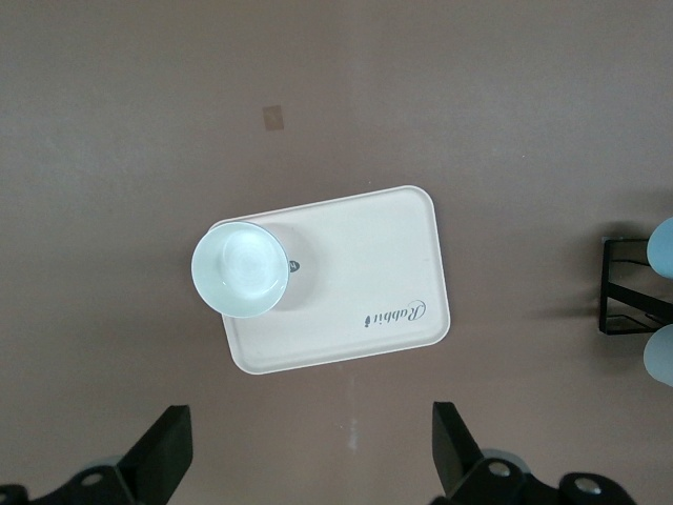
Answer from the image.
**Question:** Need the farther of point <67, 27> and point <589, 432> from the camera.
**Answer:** point <589, 432>

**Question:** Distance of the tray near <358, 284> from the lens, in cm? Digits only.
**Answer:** 55.3

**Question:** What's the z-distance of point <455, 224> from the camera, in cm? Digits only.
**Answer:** 53.9

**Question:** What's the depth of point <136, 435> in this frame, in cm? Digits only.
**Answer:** 59.8

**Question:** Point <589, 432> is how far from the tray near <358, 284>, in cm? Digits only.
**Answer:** 40.5

